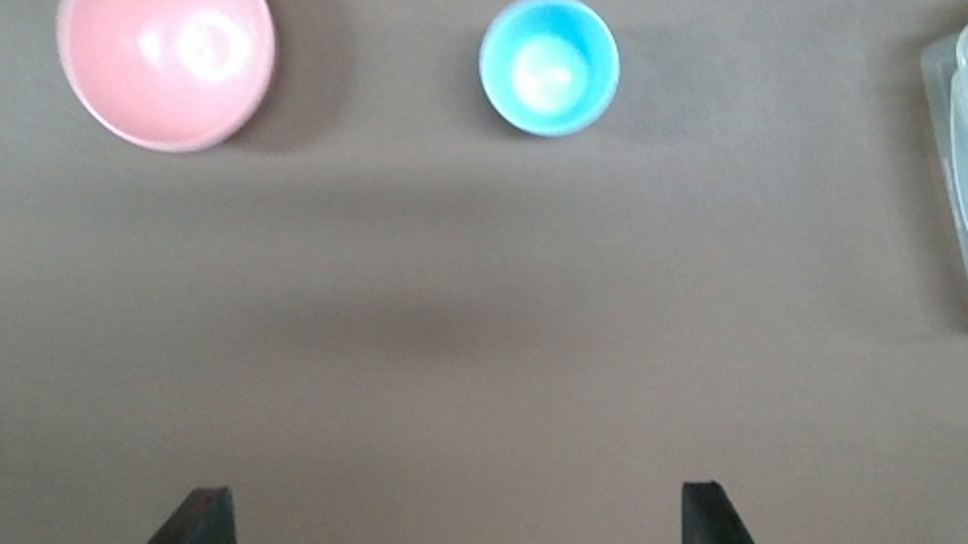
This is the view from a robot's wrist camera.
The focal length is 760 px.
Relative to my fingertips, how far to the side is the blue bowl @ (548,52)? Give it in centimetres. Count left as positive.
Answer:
-3.9
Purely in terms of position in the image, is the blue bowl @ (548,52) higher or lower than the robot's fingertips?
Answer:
higher
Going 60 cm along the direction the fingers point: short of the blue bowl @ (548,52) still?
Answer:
no
